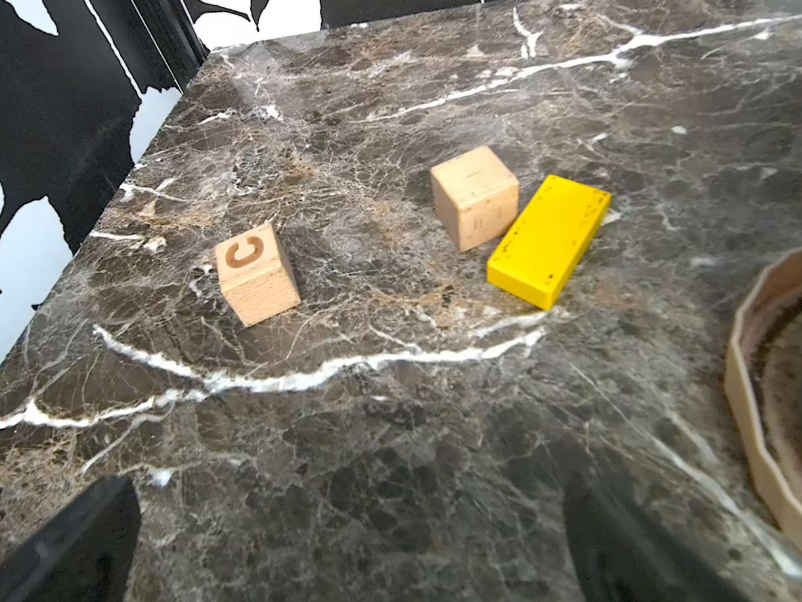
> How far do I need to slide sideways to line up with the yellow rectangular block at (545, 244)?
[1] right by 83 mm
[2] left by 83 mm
[1] right by 83 mm
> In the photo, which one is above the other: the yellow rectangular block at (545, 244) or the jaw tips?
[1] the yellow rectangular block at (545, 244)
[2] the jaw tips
[1] the yellow rectangular block at (545, 244)
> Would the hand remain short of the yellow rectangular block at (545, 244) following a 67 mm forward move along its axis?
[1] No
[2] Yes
[2] Yes
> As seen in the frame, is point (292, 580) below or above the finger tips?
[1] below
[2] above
[1] below
